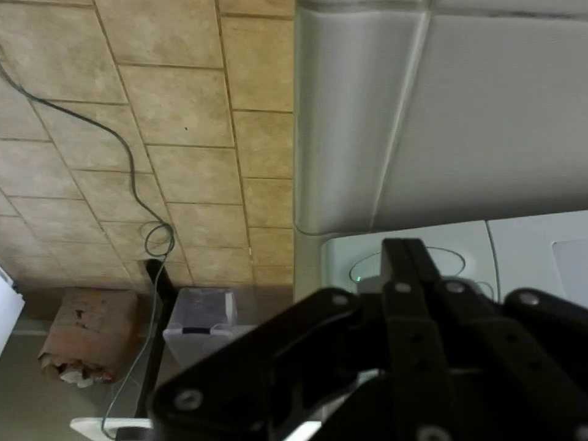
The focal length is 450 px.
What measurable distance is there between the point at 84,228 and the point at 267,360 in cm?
213.2

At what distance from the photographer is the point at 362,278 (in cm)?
25.9

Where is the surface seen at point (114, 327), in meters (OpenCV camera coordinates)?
(-0.922, 0.556, 2.381)

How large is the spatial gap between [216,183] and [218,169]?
8.1cm

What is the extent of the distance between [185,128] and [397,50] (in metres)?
1.409

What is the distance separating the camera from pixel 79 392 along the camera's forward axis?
8.213 ft

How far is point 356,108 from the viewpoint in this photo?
219 mm

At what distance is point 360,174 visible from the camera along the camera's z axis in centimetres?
25.6

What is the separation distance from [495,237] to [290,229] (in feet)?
5.628

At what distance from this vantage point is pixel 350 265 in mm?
267

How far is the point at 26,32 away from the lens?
4.172ft

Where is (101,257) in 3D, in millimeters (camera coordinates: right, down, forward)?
(-914, 177, 2205)

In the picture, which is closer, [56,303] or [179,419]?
[179,419]

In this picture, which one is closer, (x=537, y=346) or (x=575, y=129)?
(x=537, y=346)

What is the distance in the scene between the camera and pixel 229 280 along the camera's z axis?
2350mm

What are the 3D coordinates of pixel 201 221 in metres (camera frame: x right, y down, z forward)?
(-0.394, 0.004, 1.948)

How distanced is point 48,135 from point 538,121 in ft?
5.495

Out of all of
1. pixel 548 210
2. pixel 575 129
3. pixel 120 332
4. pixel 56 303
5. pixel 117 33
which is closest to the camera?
pixel 575 129

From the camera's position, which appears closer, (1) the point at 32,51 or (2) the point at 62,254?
(1) the point at 32,51

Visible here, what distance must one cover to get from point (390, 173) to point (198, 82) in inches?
48.21

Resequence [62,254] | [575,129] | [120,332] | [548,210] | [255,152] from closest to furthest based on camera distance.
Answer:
[575,129] < [548,210] < [255,152] < [62,254] < [120,332]

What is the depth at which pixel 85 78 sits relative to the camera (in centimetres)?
138.0

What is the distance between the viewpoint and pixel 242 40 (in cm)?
124.7
